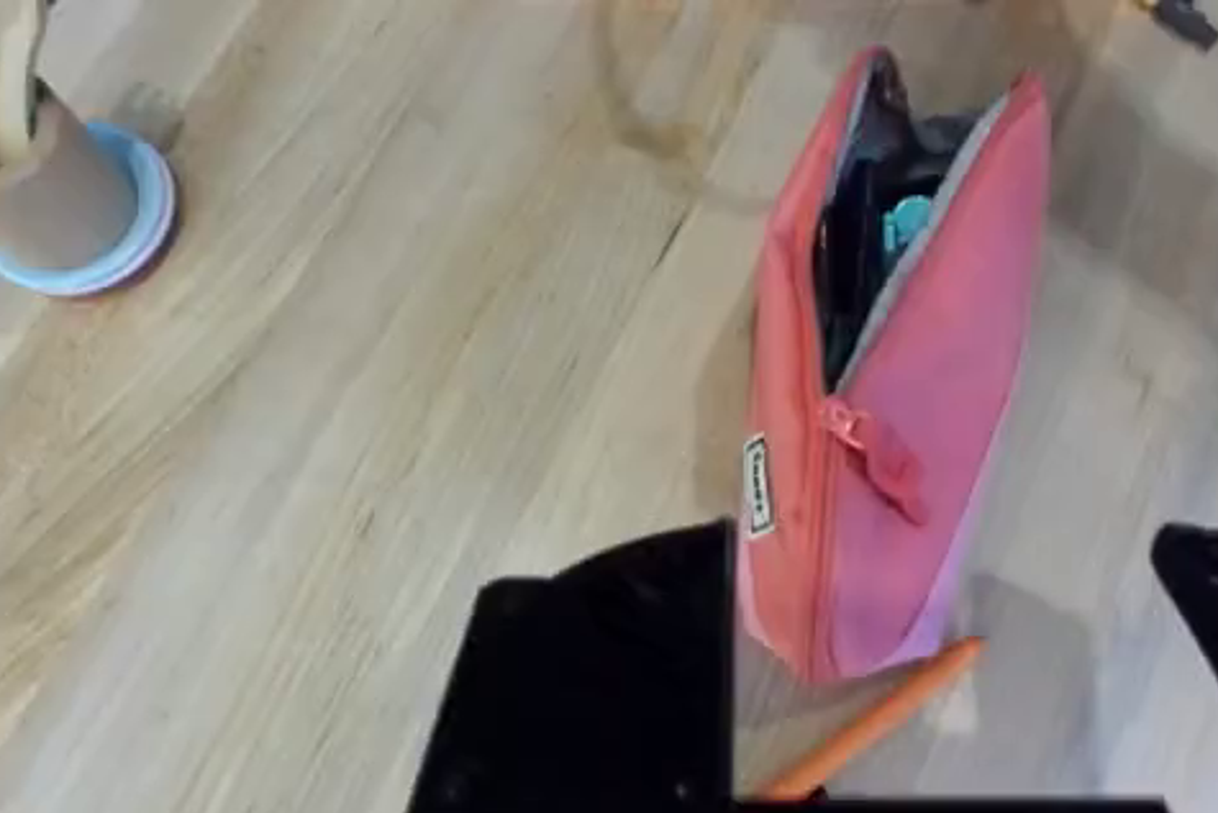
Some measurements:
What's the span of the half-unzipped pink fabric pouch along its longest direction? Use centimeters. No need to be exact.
23 centimetres
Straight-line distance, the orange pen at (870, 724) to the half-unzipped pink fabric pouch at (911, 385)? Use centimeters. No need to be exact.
13 centimetres
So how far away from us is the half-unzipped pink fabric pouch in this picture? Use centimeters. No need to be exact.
31 centimetres
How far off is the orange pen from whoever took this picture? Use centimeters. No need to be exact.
35 centimetres
